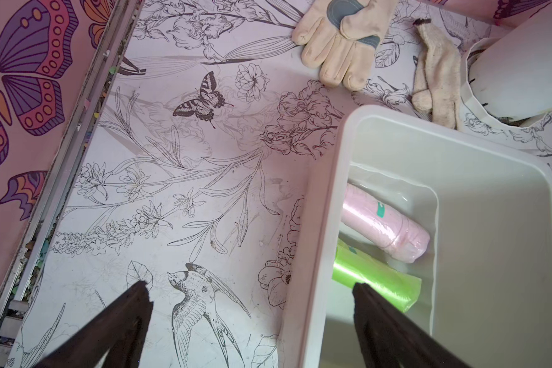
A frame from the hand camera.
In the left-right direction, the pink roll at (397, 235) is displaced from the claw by 0.19 meters to the right.
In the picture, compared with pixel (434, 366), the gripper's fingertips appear higher.
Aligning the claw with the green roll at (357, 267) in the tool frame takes 0.13 meters to the right and 0.12 meters down.
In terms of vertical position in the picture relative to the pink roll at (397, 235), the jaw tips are further down.
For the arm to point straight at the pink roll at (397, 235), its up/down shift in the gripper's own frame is 0.10 meters down.
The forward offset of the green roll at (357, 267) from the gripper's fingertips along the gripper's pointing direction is 0.12 meters.
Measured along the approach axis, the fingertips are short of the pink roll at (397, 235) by 0.15 meters.
